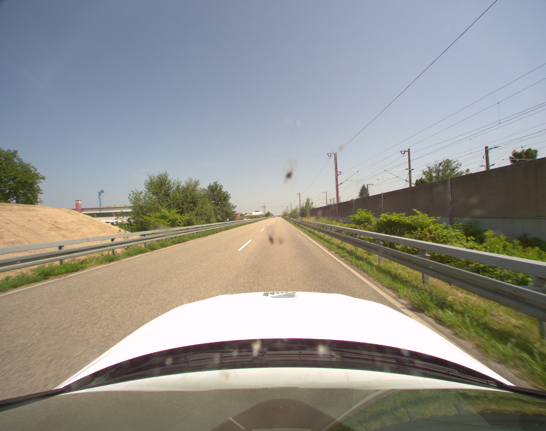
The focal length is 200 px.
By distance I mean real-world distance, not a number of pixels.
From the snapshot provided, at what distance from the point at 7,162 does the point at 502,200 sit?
2418 inches

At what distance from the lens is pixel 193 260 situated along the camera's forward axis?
7.23 meters

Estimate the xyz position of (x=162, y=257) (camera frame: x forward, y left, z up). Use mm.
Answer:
(8201, 4595, -1693)

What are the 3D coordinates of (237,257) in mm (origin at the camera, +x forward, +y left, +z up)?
(7734, 1482, -1606)

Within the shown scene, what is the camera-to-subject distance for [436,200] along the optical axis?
12.7 meters

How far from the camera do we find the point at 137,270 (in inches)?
240

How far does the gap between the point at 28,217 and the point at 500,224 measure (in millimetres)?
21451

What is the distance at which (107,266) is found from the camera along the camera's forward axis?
6.76m

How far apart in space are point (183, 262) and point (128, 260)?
2.24 m

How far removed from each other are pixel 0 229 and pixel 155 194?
44.5 feet

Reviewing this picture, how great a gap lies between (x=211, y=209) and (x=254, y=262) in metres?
17.6

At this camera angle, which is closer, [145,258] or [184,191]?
[145,258]

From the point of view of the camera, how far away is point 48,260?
5763 mm

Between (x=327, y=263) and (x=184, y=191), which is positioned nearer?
(x=327, y=263)

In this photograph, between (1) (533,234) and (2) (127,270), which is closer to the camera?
(2) (127,270)

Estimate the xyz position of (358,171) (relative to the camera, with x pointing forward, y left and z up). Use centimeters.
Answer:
(3413, -1368, 703)

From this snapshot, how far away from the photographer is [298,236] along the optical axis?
15.1m

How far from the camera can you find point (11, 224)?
8516 mm

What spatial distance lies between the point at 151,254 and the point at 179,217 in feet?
41.0

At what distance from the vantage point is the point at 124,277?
5347 mm

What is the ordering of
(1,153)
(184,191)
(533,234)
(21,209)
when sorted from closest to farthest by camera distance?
(533,234) < (21,209) < (184,191) < (1,153)

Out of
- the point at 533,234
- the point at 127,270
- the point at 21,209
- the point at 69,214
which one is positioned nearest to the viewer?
the point at 127,270

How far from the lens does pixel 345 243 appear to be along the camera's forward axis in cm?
1028
